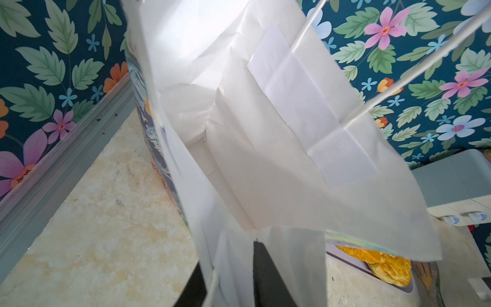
You point straight at the lavender tray at [335, 253] after moving 0.206 m to the right and 0.249 m down.
Along the tool axis, the lavender tray at [335, 253] sits beyond the tool tip by 0.171 m.
